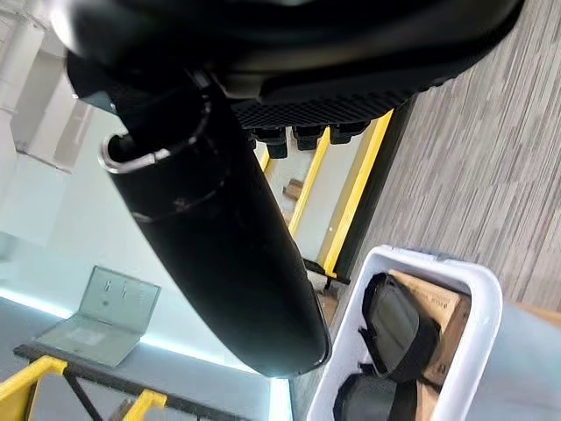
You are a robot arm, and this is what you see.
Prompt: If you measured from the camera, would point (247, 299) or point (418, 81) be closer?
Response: point (418, 81)

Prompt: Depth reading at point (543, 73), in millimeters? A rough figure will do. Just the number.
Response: 897

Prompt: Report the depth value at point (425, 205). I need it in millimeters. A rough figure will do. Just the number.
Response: 1347

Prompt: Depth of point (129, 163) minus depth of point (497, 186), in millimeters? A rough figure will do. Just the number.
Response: -888

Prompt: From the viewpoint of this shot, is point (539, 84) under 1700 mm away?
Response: yep

